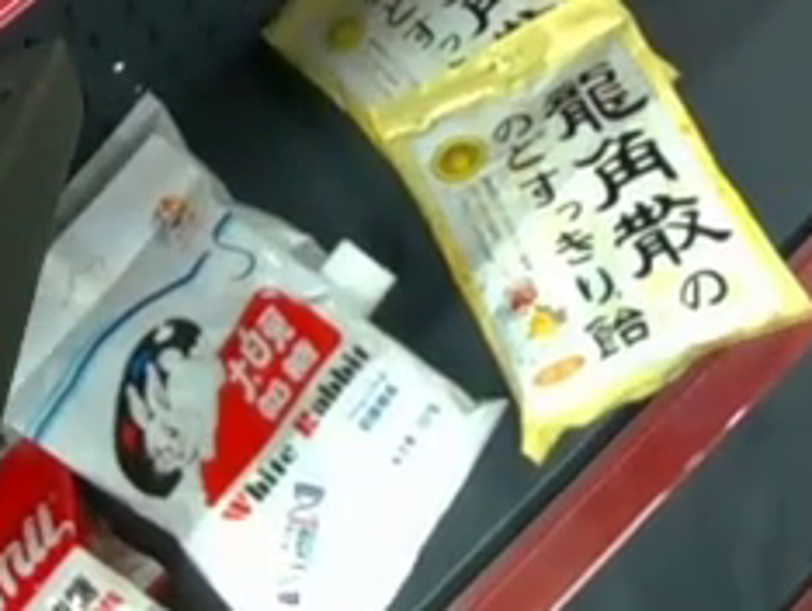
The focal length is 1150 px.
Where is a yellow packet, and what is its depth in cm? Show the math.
Position in the image: (622, 272)
Edges: (461, 279), (706, 149)
Apparent size = sqrt((706 - 461)**2 + (279 - 149)**2) = 277 px
Real size ~ 12.2 cm
Distance = focal length * real size / apparent size = 1150 * 12.2 / 277 = 50.6 cm
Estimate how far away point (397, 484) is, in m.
0.472
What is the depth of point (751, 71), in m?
0.548
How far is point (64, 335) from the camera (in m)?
0.508
